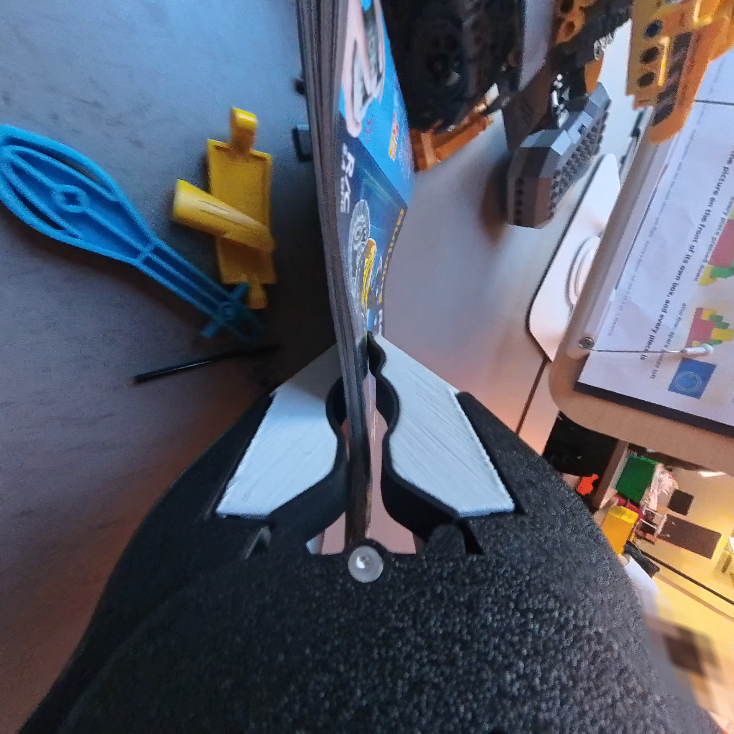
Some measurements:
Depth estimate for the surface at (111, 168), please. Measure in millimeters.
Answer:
104
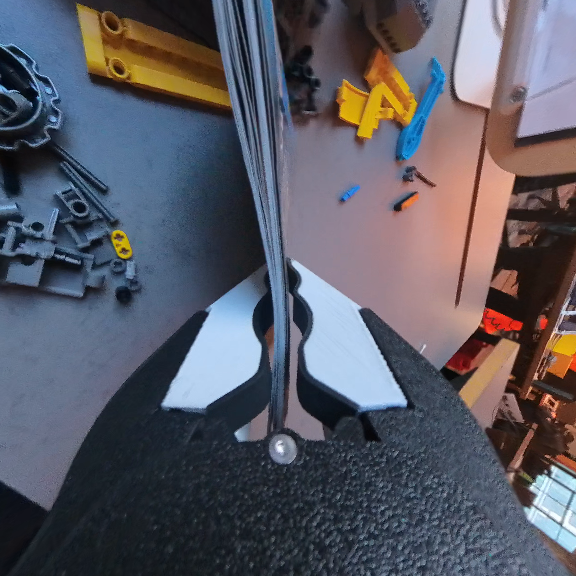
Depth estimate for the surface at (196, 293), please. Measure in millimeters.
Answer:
179
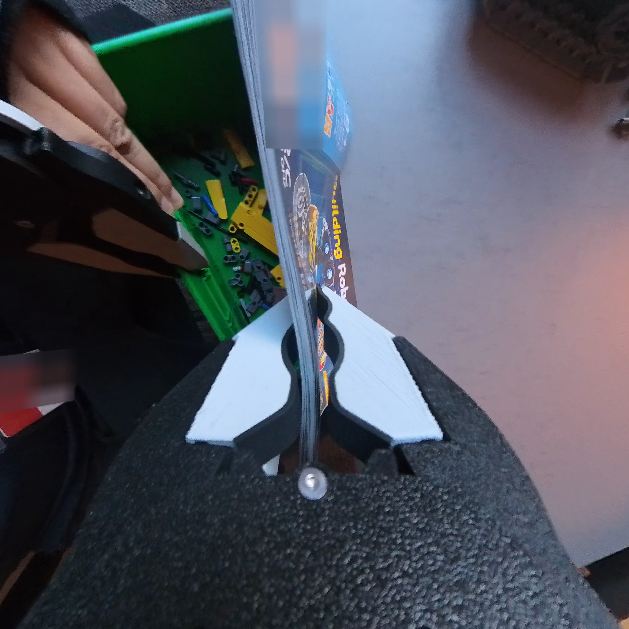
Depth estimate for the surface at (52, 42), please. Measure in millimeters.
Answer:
107
